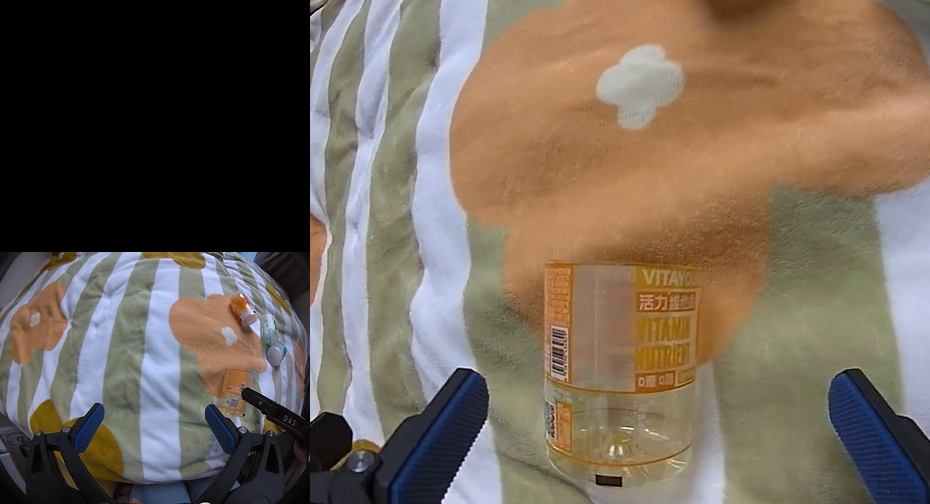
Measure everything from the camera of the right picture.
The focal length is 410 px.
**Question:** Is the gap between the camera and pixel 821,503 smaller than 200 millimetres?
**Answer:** yes

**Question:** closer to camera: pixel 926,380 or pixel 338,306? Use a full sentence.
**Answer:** Of pixel 926,380 and pixel 338,306, the lower depth value goes to pixel 926,380.

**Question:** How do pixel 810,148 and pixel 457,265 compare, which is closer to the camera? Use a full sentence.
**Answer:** Looking at pixel 810,148 and pixel 457,265, what sits nearer the lens is pixel 810,148.

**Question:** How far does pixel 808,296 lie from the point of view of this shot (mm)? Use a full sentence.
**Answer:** Pixel 808,296 is at a depth of 146 millimetres.

